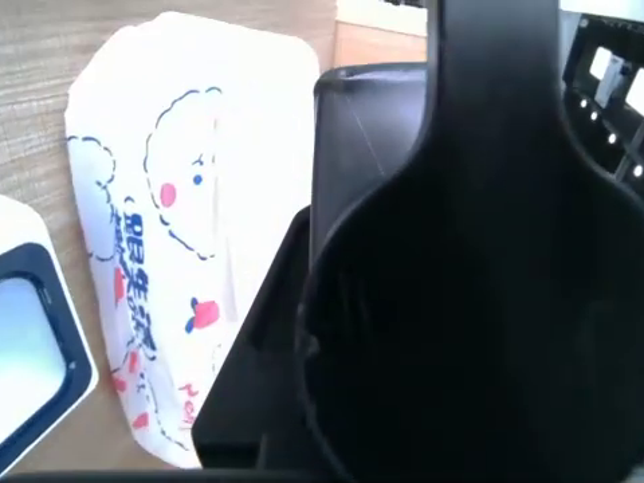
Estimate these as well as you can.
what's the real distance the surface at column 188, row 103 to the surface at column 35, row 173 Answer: 0.09 metres.
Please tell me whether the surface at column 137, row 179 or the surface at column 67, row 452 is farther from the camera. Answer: The surface at column 67, row 452.
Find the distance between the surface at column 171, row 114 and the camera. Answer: 0.25 metres.
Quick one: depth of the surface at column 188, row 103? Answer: 0.25 metres.
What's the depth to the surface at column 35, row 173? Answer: 0.24 metres.
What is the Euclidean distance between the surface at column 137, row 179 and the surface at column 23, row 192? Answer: 0.06 metres.
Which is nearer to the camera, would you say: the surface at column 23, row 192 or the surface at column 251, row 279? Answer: The surface at column 23, row 192.
